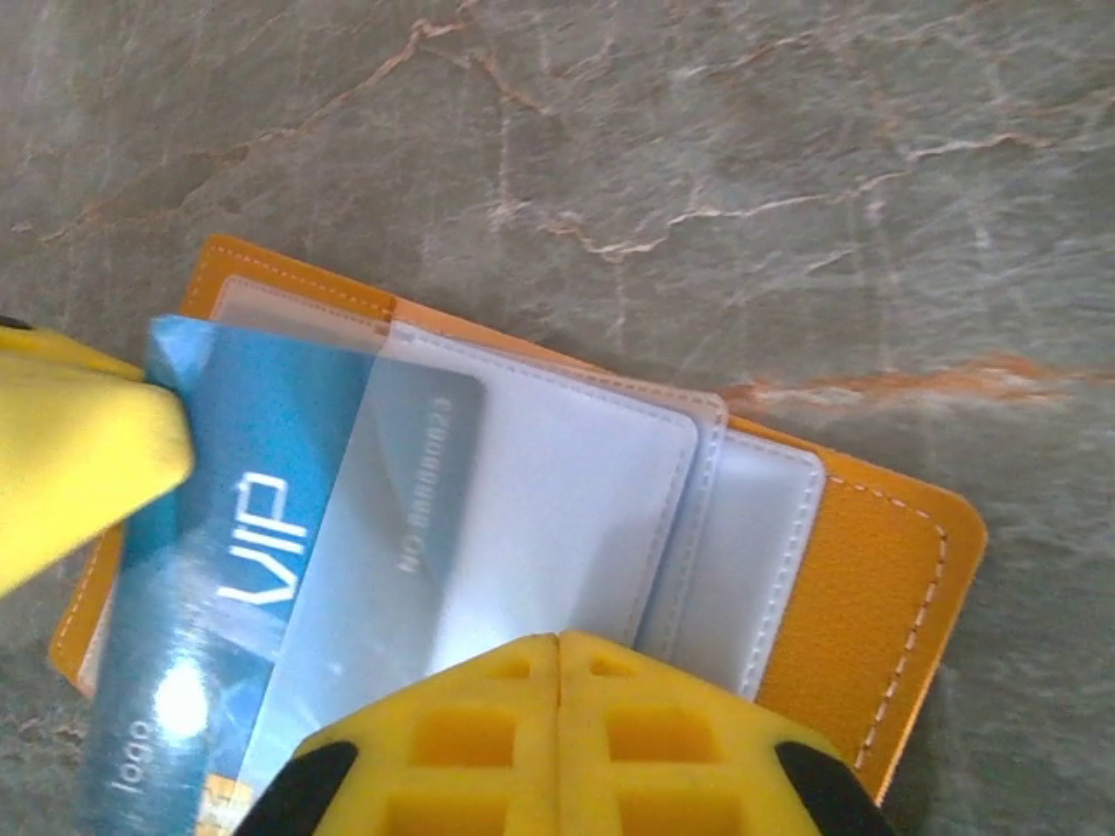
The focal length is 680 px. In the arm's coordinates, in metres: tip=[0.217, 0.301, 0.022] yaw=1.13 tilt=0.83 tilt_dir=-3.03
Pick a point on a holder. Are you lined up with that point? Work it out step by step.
Holder: pixel (871, 593)
Spot straight below the gripper: (596, 661)
Gap right in the picture: about 0.039 m
Gap up in the picture: about 0.011 m
Picture right, in the arm's axes = (cos(yaw), sin(yaw)) = (cos(1.13), sin(1.13)) = (0.427, 0.904)
Picture up, in the arm's axes = (-sin(yaw), cos(yaw)) = (-0.904, 0.427)
Move = gap right * picture right + gap up * picture up = 0.039 * (0.427, 0.904) + 0.011 * (-0.904, 0.427) = (0.007, 0.040) m
Target = tip + move = (0.217, 0.301) + (0.007, 0.040) = (0.224, 0.341) m
Length of the move = sqrt(0.007^2 + 0.040^2) = 0.041 m
Lined up (within 0.02 m)? 0.041 >= 0.02, so no
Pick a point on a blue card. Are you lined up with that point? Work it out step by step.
Blue card: pixel (262, 523)
Spot straight below the gripper: (596, 661)
Gap right in the picture: about -0.046 m
Gap up in the picture: about 0.020 m
Picture right, in the arm's axes = (cos(yaw), sin(yaw)) = (cos(1.13), sin(1.13)) = (0.427, 0.904)
Picture up, in the arm's axes = (-sin(yaw), cos(yaw)) = (-0.904, 0.427)
Move = gap right * picture right + gap up * picture up = -0.046 * (0.427, 0.904) + 0.020 * (-0.904, 0.427) = (-0.038, -0.033) m
Target = tip + move = (0.217, 0.301) + (-0.038, -0.033) = (0.179, 0.268) m
Length of the move = sqrt((-0.038)^2 + (-0.033)^2) = 0.050 m
Lined up (within 0.02 m)? 0.050 >= 0.02, so no
